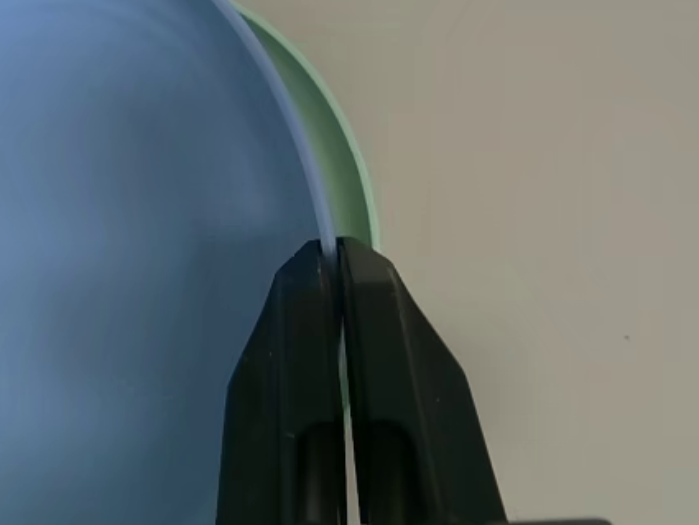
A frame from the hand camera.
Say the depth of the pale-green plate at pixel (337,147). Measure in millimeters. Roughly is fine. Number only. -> 183
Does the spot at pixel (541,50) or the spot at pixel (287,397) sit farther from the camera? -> spot at pixel (541,50)
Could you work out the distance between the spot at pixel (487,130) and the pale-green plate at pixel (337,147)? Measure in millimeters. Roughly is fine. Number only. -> 48
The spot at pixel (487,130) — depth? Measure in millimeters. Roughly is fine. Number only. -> 198
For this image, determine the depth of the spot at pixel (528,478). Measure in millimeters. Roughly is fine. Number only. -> 185
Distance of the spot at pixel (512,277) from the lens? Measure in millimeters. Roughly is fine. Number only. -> 192
